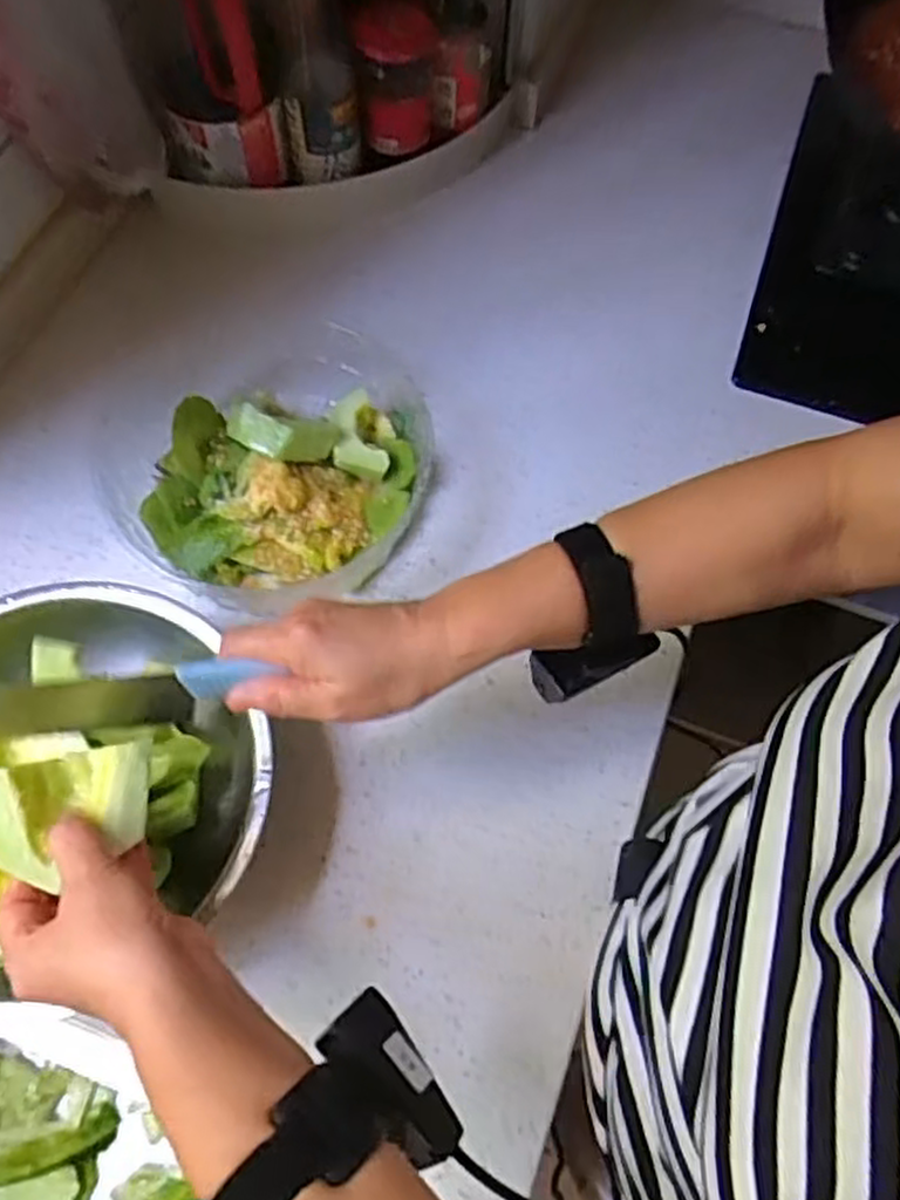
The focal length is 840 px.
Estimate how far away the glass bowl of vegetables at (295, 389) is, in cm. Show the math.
Edges: (99, 470), (431, 468)
Actual size ≈ 25.5 cm
Size in pixels = √((431 − 99)² + (470 − 468)²) = 332 px
Distance = focal length × actual size ÷ size in pixels = 840 × 25.5 ÷ 332 = 64.5 cm
